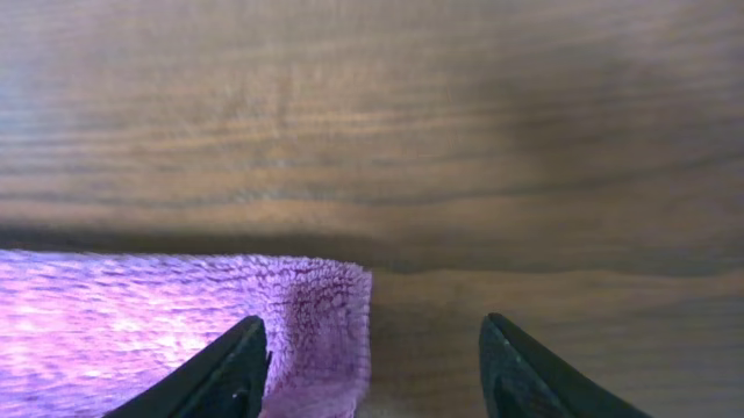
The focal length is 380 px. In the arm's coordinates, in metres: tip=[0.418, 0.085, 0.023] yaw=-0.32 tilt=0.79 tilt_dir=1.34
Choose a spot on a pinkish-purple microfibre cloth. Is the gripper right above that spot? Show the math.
Pinkish-purple microfibre cloth: pixel (109, 317)
Spot straight below the gripper: (378, 346)
Offset right in the picture ≈ -0.098 m
Offset up in the picture ≈ 0.010 m
Picture right, in the arm's axes = (cos(yaw), sin(yaw)) = (cos(-0.32), sin(-0.32)) = (0.949, -0.315)
Picture up, in the arm's axes = (-sin(yaw), cos(yaw)) = (0.315, 0.949)
Move = offset right · picture right + offset up · picture up = -0.098 · (0.949, -0.315) + 0.010 · (0.315, 0.949) = (-0.090, 0.040) m
Goal = tip + move = (0.418, 0.085) + (-0.090, 0.040) = (0.328, 0.125) m
Length of the move = √((-0.090)² + 0.040²) = 0.098 m
Lined up (within 0.02 m)? 0.098 ≥ 0.02, so no
